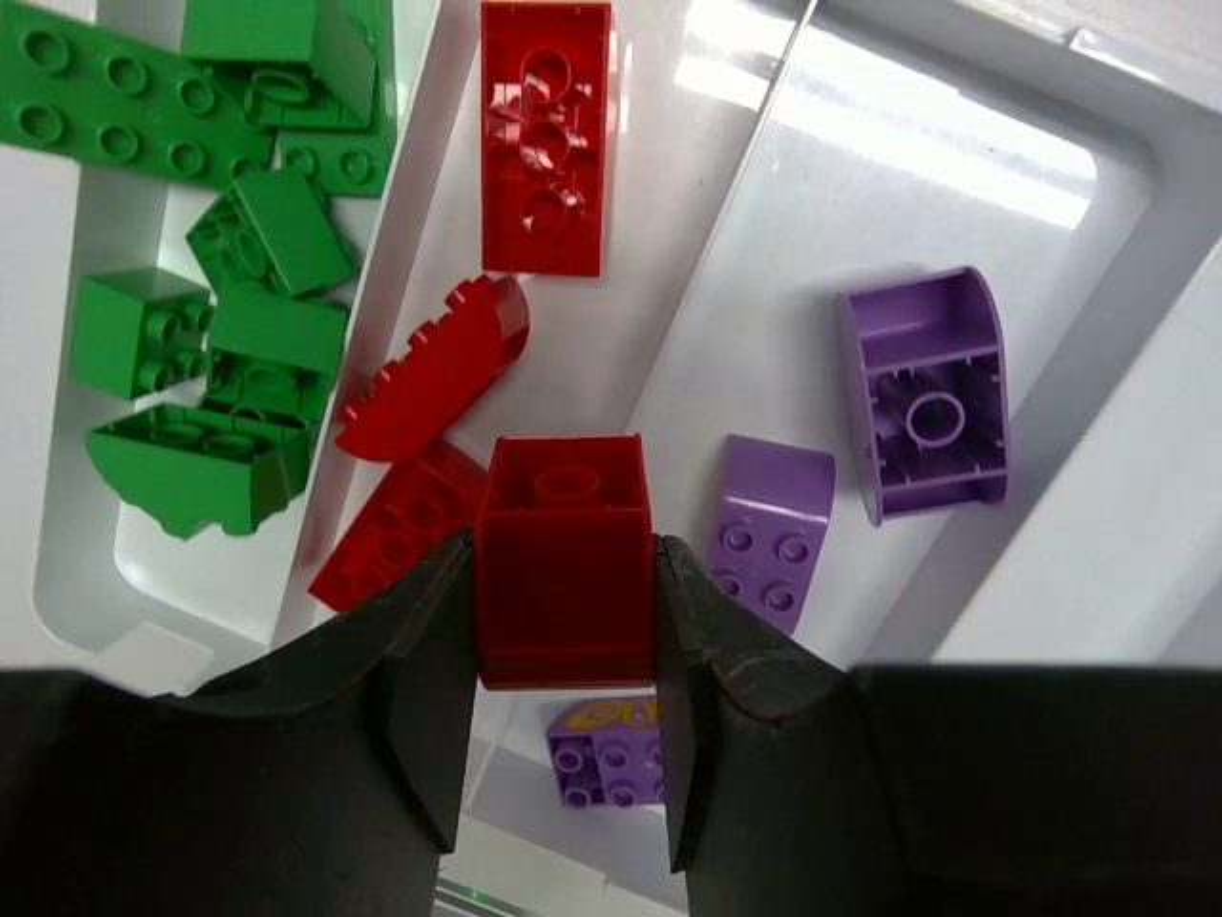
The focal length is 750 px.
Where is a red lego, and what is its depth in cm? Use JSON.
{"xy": [562, 530], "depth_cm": 13.7}
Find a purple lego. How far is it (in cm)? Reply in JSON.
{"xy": [923, 354], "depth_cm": 17.4}
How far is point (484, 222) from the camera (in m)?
0.194
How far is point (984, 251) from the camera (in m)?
0.201
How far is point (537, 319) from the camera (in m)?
0.226
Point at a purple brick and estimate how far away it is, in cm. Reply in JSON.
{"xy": [604, 746], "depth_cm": 25.0}
